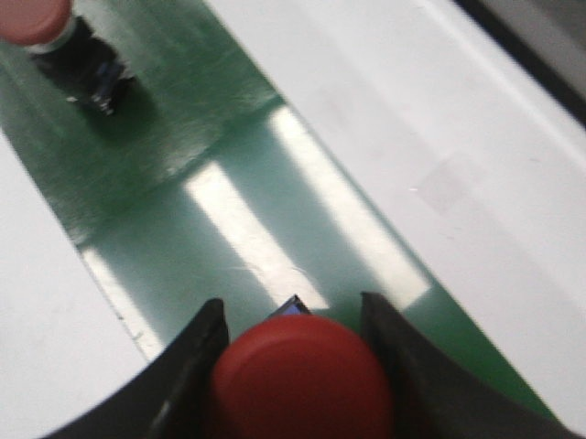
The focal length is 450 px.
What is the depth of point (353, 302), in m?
0.24
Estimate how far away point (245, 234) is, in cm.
25.3
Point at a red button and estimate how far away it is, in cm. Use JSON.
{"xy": [299, 377], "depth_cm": 8.3}
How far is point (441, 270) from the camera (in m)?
0.30
